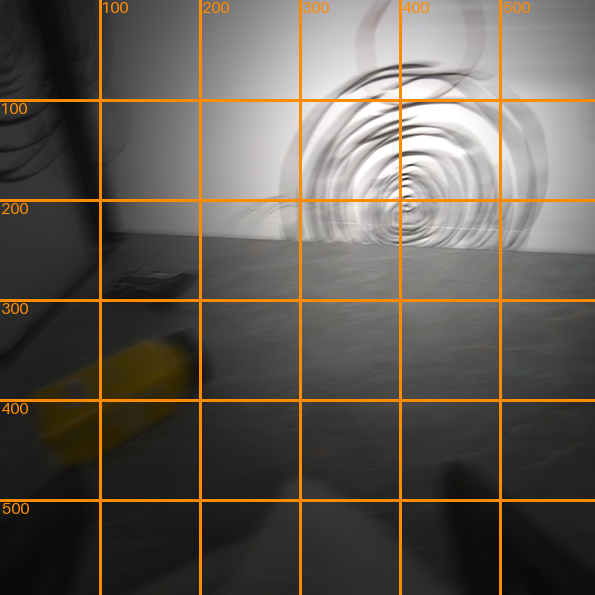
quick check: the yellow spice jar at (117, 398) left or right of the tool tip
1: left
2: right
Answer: 1
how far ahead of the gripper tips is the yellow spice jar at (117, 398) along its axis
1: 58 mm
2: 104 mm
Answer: 2
